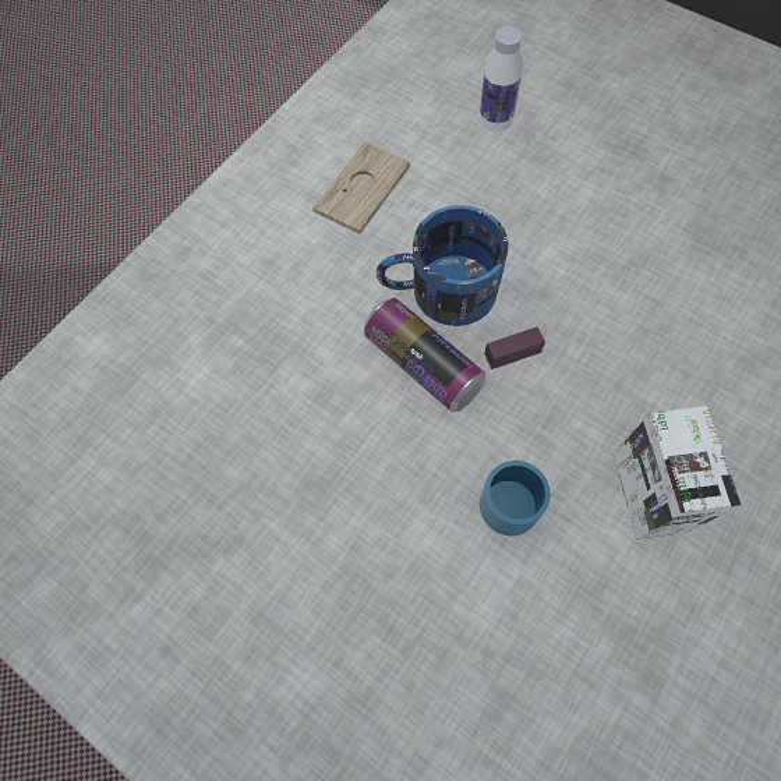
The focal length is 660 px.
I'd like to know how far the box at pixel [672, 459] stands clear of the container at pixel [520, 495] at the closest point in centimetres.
8.4 cm
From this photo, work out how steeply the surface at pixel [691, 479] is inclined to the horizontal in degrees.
0°
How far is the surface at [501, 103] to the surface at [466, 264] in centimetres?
21.3 cm
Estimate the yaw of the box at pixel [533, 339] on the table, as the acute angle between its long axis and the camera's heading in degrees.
74°
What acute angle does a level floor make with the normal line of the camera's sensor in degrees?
67°
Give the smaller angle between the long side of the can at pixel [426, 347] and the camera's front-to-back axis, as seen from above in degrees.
41°
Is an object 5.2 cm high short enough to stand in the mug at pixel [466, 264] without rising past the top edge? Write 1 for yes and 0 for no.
1
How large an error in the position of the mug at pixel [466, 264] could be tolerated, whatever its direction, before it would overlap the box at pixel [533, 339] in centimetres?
4.0 cm
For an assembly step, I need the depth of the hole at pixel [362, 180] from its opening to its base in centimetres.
0.6 cm
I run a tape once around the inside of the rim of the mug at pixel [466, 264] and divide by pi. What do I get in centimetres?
8.8 cm
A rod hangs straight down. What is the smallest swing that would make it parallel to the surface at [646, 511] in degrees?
0°
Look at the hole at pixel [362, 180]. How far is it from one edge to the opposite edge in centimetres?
3.0 cm
